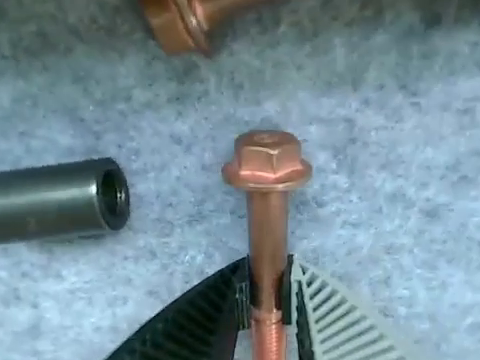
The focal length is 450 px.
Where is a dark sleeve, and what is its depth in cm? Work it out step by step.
Location: (47, 200)
Opposite edges: (40, 167), (49, 238)
Size in pixels = √((49 − 40)² + (238 − 167)²) = 72 px
True size ≈ 1.7 cm
Distance = focal length × true size / size in pixels = 450 × 1.7 / 72 = 10.6 cm
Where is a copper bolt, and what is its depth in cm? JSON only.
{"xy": [266, 234], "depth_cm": 10.8}
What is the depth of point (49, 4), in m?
0.098
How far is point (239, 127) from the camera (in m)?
0.108
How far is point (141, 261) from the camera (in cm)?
12.4
